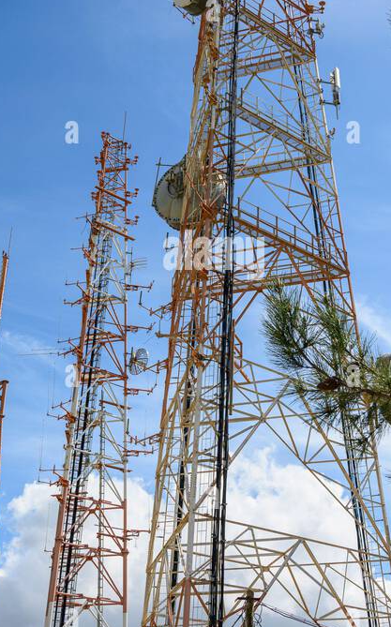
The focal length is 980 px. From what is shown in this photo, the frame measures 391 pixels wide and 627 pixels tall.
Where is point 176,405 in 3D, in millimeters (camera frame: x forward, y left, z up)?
(22092, 419, -2061)

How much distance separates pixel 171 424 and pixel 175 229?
6.72 m

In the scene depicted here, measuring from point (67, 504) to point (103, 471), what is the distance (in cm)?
171

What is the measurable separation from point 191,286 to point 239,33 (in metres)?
6.84

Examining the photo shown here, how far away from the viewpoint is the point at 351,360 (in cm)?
883

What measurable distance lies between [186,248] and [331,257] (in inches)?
138

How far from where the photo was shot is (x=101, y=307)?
38796mm

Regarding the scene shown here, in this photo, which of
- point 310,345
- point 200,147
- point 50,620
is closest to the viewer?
point 310,345

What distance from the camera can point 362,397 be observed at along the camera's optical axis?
29.2 ft

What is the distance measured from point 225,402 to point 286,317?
1170 centimetres

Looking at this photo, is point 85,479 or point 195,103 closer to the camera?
point 195,103

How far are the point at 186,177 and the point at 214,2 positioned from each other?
173 inches

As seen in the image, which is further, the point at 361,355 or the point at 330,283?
the point at 330,283

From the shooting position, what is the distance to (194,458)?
2028cm

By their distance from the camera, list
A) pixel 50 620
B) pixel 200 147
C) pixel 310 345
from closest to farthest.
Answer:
pixel 310 345, pixel 200 147, pixel 50 620

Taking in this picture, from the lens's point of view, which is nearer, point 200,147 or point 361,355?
point 361,355

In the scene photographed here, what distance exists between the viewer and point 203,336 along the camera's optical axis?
22.2 metres

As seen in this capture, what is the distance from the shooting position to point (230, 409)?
20444 mm

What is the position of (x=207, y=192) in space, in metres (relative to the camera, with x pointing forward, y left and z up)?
(23.04, -0.29, 2.84)

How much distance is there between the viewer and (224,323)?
2106 centimetres

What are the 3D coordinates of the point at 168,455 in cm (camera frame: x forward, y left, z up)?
(2188, 60, -314)

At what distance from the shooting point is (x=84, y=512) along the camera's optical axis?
3519cm

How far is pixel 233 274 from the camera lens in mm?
21993
